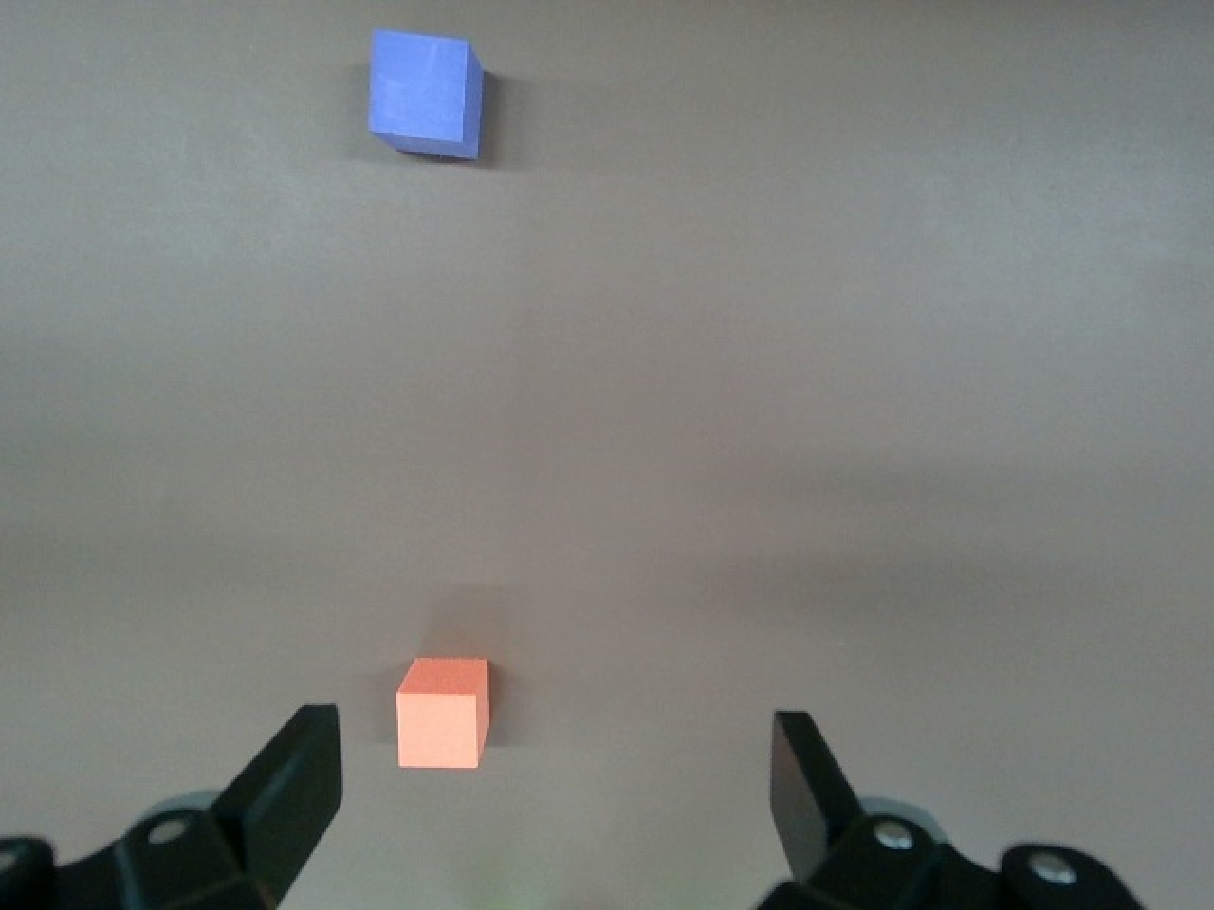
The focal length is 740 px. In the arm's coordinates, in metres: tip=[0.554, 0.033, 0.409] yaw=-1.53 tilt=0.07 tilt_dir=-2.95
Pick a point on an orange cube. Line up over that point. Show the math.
Orange cube: at (442, 711)
Spot straight below the gripper: (586, 435)
Offset right in the picture ~ -0.111 m
Offset up in the picture ~ -0.202 m
Picture right, in the arm's axes = (cos(yaw), sin(yaw)) = (cos(-1.53), sin(-1.53)) = (0.041, -0.999)
Picture up, in the arm's axes = (-sin(yaw), cos(yaw)) = (0.999, 0.041)
Move = offset right * picture right + offset up * picture up = -0.111 * (0.041, -0.999) + (-0.202) * (0.999, 0.041) = (-0.206, 0.103) m
Goal = tip + move = (0.554, 0.033) + (-0.206, 0.103) = (0.348, 0.136) m
Length of the move = sqrt((-0.206)**2 + 0.103**2) = 0.230 m
Lined up before the move (within 0.02 m)? 0.230 >= 0.02, so no
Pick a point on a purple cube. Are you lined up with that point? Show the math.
Purple cube: at (423, 93)
Spot straight below the gripper: (586, 435)
Offset right in the picture ~ -0.098 m
Offset up in the picture ~ 0.230 m
Picture right, in the arm's axes = (cos(yaw), sin(yaw)) = (cos(-1.53), sin(-1.53)) = (0.041, -0.999)
Picture up, in the arm's axes = (-sin(yaw), cos(yaw)) = (0.999, 0.041)
Move = offset right * picture right + offset up * picture up = -0.098 * (0.041, -0.999) + 0.230 * (0.999, 0.041) = (0.226, 0.107) m
Goal = tip + move = (0.554, 0.033) + (0.226, 0.107) = (0.780, 0.140) m
Length of the move = sqrt(0.226**2 + 0.107**2) = 0.250 m
Lined up (within 0.02 m)? 0.250 >= 0.02, so no
